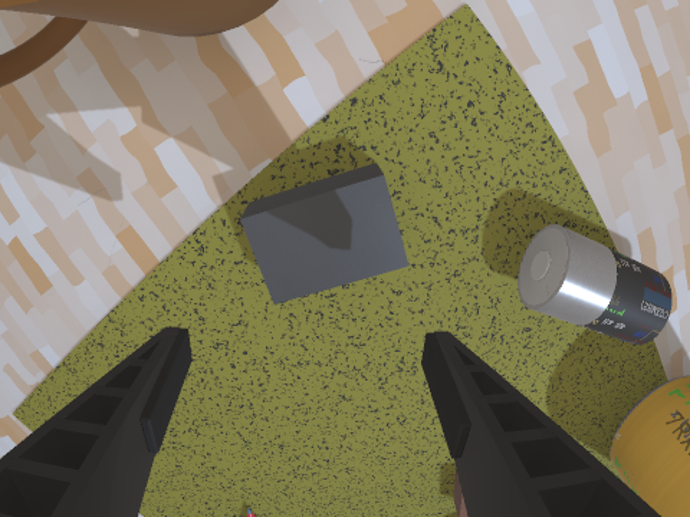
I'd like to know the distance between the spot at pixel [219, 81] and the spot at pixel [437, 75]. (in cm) about 7.6cm
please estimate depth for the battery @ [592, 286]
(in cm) about 15.0cm
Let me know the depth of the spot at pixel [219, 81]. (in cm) about 15.0cm
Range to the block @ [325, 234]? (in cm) about 15.1cm
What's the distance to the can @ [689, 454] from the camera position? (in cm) about 16.9cm
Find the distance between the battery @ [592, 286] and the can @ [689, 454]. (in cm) about 11.7cm
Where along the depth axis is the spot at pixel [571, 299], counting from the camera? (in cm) about 15.1cm
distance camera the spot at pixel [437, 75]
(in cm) about 15.2cm
